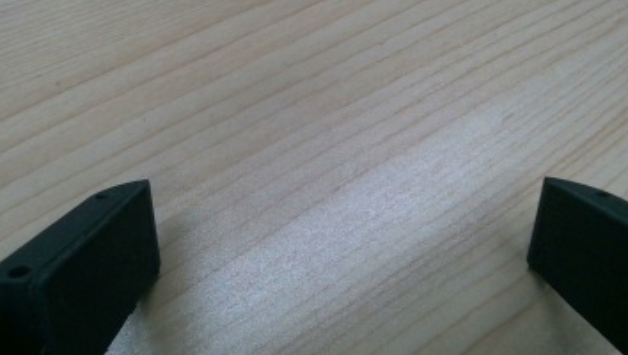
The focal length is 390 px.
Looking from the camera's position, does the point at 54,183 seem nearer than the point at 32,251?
No

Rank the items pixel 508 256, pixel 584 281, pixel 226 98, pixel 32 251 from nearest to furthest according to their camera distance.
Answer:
pixel 32 251 → pixel 584 281 → pixel 508 256 → pixel 226 98

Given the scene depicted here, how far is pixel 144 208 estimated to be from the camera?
0.09 m

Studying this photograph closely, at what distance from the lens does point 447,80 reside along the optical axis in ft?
0.54

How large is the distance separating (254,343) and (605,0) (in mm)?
216

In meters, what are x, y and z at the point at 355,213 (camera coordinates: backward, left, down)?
(-0.139, -0.015, 0.013)

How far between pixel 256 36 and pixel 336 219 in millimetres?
93

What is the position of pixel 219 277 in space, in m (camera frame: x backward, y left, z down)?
(-0.129, 0.032, 0.034)

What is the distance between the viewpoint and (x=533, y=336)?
12.3cm

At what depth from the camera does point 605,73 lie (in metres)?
0.17

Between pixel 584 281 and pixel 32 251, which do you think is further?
pixel 584 281

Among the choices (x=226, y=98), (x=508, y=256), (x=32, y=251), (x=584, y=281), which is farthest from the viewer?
(x=226, y=98)

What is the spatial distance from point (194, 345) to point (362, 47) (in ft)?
0.44

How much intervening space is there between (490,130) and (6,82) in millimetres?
205

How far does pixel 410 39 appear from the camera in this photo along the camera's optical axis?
6.80 inches

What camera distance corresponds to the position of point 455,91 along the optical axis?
161 millimetres

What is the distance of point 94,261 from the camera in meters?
0.07

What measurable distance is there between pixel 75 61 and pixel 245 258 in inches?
4.71

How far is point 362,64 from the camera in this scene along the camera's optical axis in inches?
6.56

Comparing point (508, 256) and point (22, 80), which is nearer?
point (508, 256)

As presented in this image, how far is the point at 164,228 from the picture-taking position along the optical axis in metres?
0.14

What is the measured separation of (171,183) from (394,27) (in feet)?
0.39

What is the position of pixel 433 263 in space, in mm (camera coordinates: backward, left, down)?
(-132, -40, 29)
